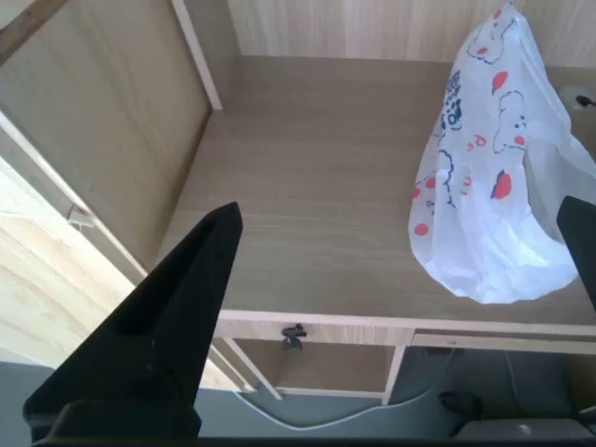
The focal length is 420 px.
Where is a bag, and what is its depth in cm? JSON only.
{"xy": [504, 160], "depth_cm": 38.6}
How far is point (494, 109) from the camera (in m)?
0.42
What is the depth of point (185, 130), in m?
0.56
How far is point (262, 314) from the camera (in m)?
0.44
